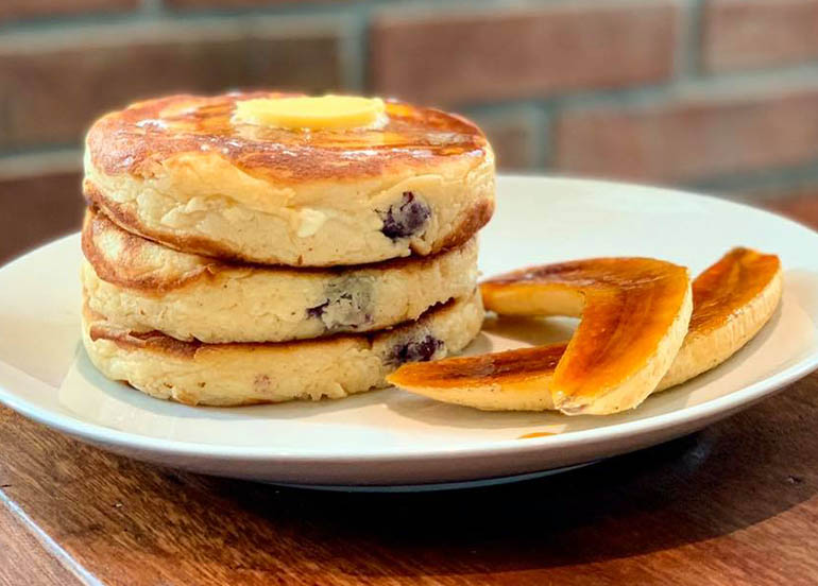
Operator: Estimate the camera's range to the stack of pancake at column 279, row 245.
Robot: 17.0 in
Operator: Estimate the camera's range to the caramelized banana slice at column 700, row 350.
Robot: 16.9 in
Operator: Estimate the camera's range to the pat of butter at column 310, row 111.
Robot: 18.7 in
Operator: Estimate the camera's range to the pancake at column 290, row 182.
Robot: 16.8 in
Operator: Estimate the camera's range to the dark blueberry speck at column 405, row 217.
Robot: 17.3 in
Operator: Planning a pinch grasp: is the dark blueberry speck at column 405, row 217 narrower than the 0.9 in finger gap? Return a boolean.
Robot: true
